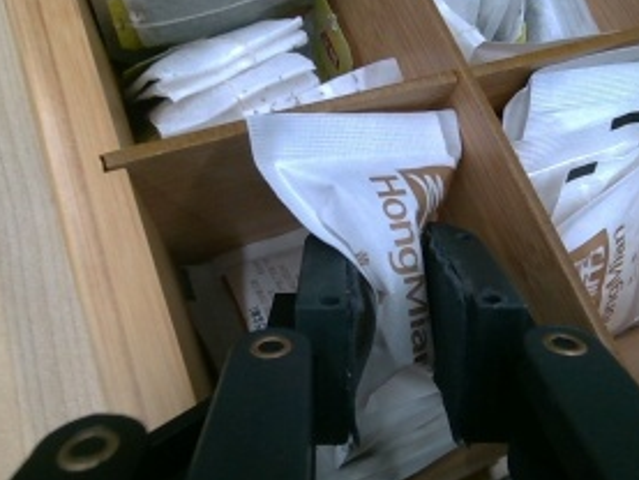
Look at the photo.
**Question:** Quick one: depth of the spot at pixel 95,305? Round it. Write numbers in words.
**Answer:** eight centimetres

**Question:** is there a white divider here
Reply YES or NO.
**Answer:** NO

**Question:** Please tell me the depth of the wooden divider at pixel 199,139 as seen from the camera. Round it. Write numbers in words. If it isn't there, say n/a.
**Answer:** nine centimetres

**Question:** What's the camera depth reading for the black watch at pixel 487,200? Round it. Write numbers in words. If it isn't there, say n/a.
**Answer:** n/a

